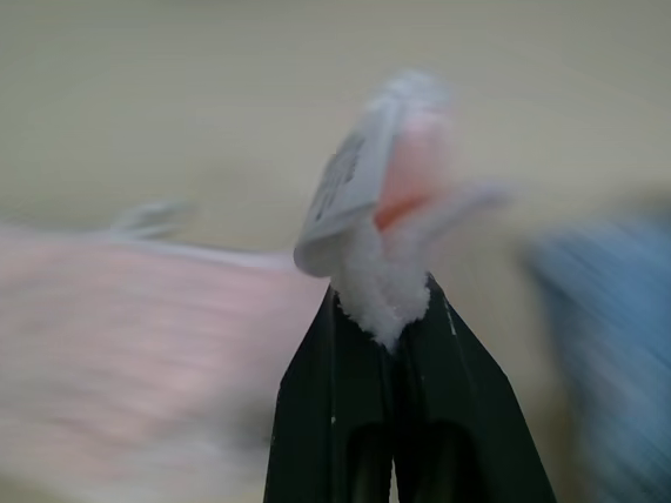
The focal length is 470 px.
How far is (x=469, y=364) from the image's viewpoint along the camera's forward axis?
6.4cm

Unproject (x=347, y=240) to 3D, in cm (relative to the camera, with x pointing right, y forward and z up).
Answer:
(0.2, 7.2, 0.2)

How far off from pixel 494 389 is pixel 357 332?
20 mm

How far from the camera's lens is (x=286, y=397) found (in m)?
0.062

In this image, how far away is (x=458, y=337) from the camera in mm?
67

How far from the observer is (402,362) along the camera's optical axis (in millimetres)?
66

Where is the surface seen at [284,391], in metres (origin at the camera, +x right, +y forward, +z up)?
(-0.007, 0.063, -0.019)

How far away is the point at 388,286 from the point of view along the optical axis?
69mm

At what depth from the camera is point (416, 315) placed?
6.8 cm

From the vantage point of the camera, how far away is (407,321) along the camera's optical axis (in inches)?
2.67

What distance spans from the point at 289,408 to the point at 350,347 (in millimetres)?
12

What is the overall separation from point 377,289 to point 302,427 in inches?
0.87

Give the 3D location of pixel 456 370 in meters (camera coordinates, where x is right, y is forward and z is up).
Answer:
(0.016, 0.063, -0.016)

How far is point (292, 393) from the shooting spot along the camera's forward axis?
0.205 feet

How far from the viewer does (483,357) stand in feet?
0.216
